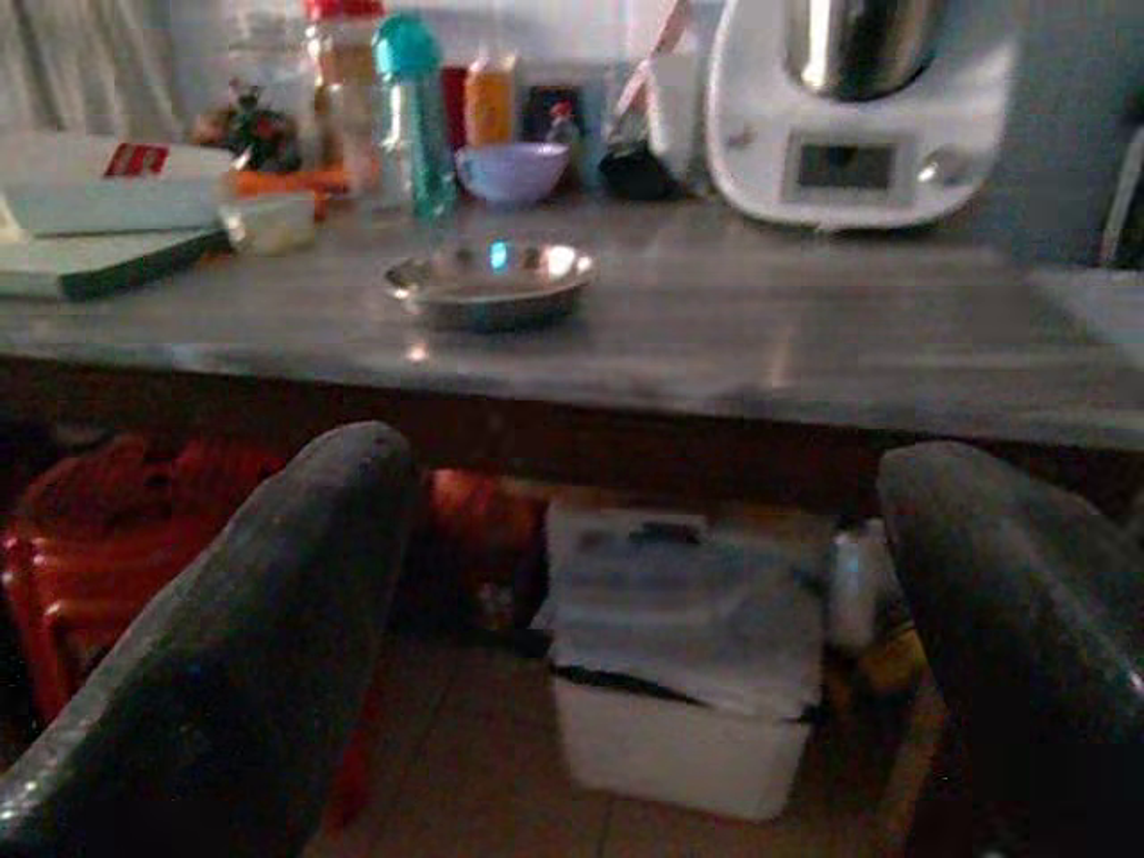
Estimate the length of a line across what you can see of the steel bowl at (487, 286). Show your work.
Physical size ≈ 13.5 cm
Edges: (391, 293), (591, 279)
Size in the image = √((591 - 391)² + (293 - 279)²) = 200 px
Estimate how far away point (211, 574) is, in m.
0.06
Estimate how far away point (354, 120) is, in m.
0.72
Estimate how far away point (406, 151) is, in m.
0.74
